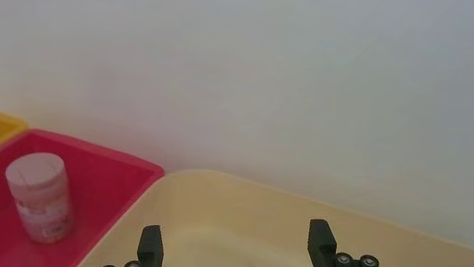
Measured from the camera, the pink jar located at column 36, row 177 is 310 mm away.
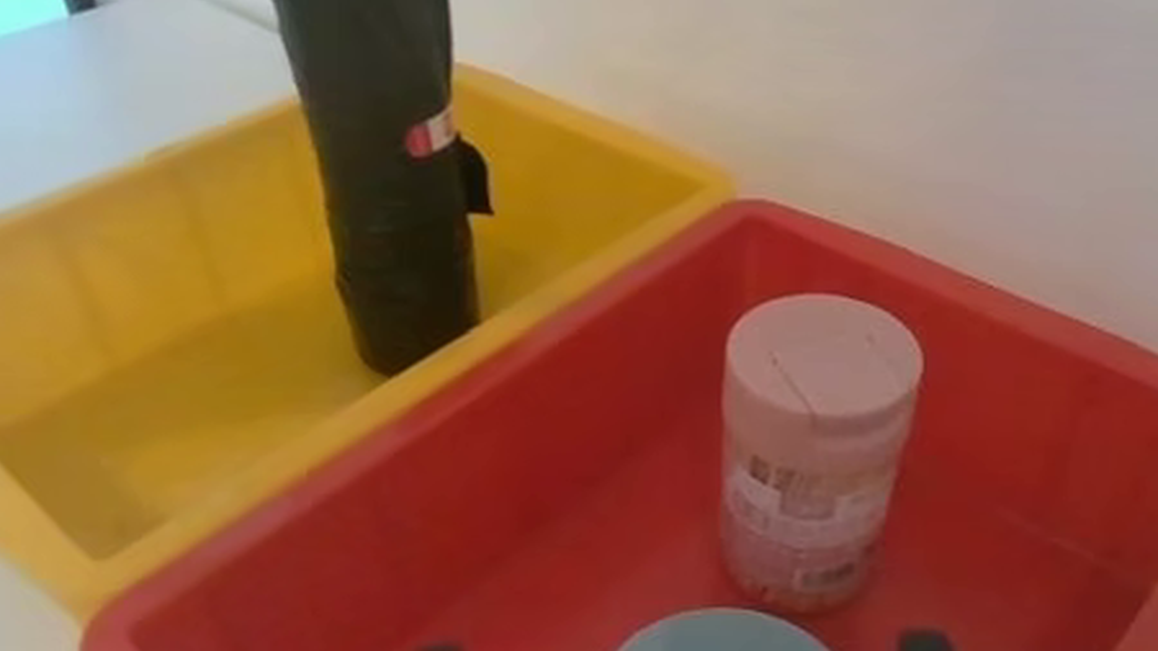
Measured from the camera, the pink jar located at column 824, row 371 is 246 mm away.
